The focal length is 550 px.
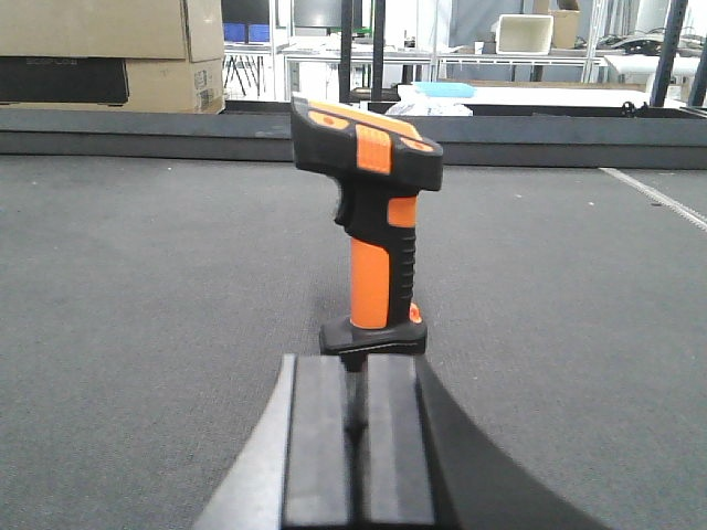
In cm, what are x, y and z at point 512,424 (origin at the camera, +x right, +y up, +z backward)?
(9.9, -10.9, -33.9)

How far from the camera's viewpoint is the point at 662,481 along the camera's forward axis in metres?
0.30

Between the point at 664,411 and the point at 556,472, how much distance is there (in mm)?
100

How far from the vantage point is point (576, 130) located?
0.92m

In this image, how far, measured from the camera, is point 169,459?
0.31 m

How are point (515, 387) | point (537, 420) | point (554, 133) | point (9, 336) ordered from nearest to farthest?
point (537, 420) < point (515, 387) < point (9, 336) < point (554, 133)

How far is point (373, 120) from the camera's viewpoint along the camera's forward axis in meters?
0.33

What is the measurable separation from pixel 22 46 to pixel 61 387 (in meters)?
0.78

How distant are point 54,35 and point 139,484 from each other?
2.861 feet

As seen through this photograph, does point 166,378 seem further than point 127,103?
No

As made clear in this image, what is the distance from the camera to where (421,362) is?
0.11m

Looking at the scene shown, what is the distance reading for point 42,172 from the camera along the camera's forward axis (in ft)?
2.83

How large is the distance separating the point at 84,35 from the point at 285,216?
1.733 ft

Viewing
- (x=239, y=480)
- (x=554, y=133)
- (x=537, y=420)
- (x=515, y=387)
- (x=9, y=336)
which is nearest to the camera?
(x=239, y=480)

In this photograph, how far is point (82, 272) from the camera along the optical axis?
537mm

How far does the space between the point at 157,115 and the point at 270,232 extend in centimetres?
43.1

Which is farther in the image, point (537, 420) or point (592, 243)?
point (592, 243)

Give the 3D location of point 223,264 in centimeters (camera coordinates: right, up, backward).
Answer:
(-13.2, -1.5, -55.8)

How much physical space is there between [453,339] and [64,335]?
12.07 inches

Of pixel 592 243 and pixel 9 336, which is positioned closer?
pixel 9 336

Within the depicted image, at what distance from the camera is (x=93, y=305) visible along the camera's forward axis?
0.48 meters

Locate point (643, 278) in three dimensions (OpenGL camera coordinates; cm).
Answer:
(28.4, -2.8, -53.3)

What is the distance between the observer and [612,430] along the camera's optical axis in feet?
1.10
